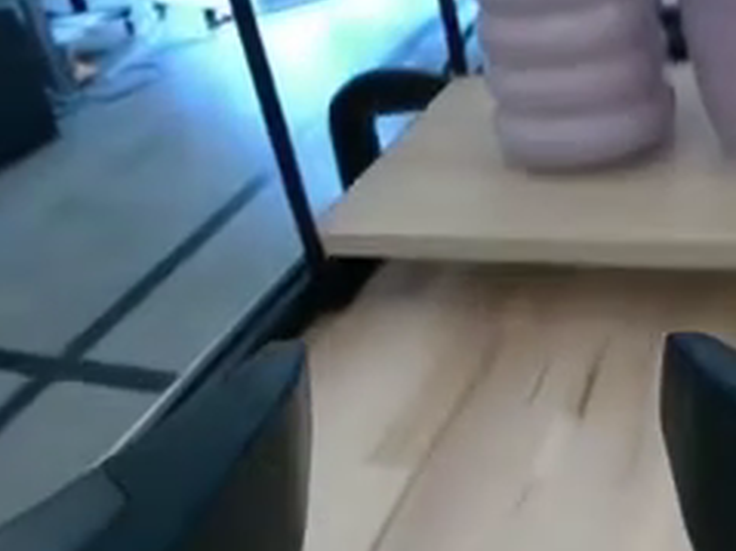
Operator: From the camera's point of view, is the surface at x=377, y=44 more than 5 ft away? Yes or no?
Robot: yes
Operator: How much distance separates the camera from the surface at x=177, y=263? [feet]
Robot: 7.9
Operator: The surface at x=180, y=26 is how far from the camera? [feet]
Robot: 13.6
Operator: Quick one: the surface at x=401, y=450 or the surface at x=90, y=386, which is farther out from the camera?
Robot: surface at x=90, y=386
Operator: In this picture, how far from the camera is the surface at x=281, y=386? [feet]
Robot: 0.3
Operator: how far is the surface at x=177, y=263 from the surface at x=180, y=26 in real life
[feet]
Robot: 6.7
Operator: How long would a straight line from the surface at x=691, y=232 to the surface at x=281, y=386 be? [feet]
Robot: 1.1
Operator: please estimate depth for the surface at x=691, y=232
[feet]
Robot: 1.3
